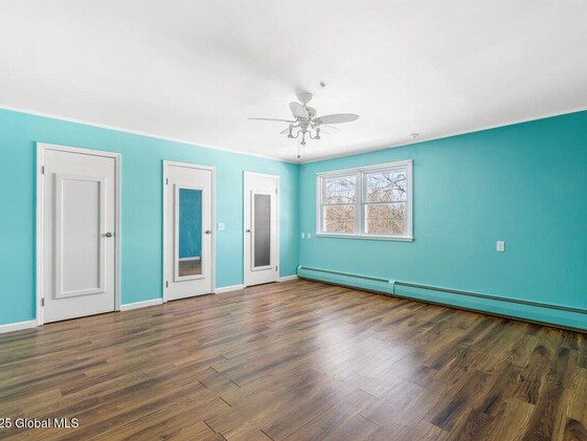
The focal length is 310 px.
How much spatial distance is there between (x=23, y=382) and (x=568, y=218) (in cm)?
554

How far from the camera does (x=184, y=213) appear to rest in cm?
502

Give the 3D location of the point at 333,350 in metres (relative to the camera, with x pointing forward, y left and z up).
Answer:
(2.99, -0.39, -1.27)

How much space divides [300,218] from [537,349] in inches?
182

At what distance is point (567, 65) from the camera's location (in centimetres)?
245

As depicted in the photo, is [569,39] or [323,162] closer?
[569,39]

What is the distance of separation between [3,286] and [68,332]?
894mm

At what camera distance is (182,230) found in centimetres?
500

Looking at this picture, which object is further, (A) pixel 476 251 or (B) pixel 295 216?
(B) pixel 295 216

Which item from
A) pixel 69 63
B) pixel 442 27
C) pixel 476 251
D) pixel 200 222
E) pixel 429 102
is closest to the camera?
pixel 442 27

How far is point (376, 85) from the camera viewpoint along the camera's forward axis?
9.40ft

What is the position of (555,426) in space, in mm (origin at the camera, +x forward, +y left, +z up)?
(1833, -1614, -1271)

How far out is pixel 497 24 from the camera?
1.96 meters

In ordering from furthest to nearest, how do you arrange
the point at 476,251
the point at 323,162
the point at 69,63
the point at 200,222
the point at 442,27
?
1. the point at 323,162
2. the point at 200,222
3. the point at 476,251
4. the point at 69,63
5. the point at 442,27

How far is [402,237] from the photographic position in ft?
16.4

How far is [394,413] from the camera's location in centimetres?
201

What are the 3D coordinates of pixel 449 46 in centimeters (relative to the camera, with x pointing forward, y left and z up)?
(221, -115, 128)

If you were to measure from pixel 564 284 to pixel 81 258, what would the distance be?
5.95m

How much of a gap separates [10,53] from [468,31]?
340cm

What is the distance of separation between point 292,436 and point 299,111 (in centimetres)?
266

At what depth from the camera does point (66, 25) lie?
6.98 ft

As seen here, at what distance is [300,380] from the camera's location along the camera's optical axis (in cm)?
244
